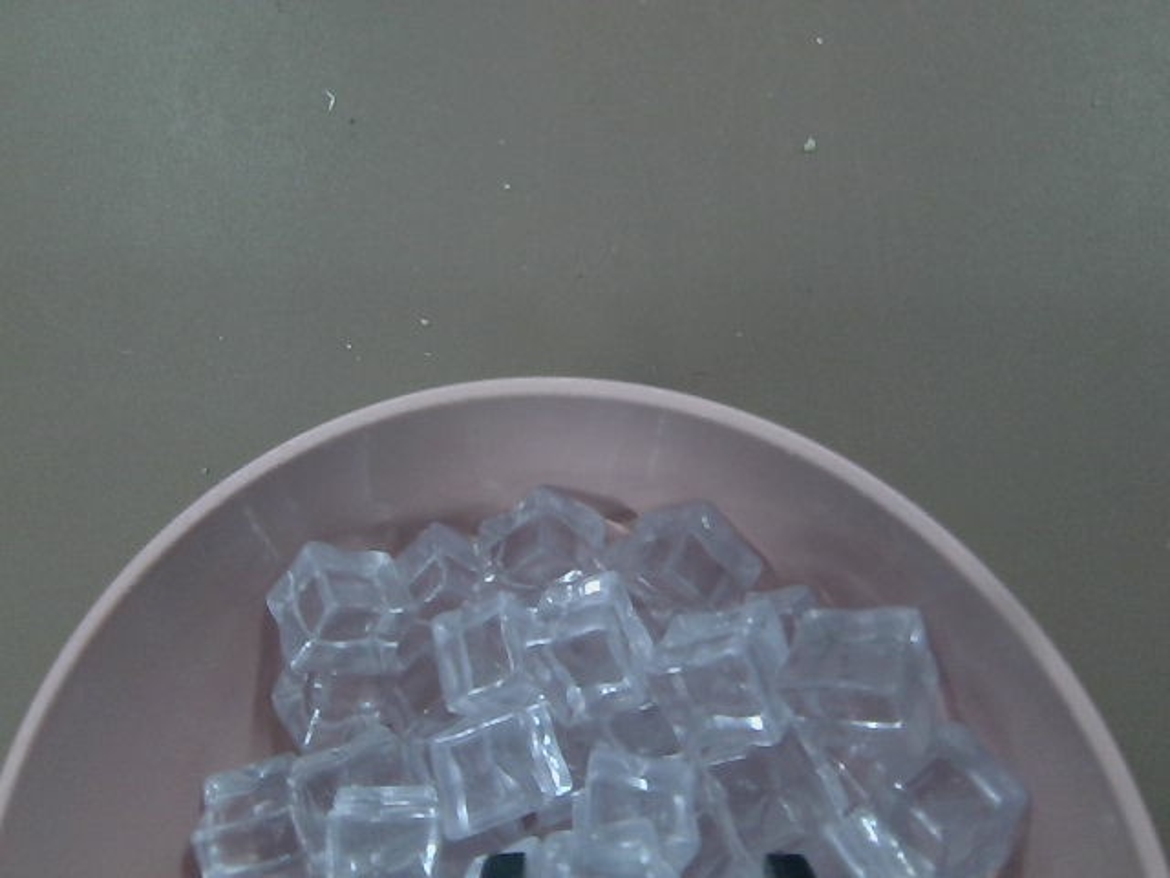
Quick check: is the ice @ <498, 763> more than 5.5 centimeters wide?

nope

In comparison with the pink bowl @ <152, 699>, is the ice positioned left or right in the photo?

right

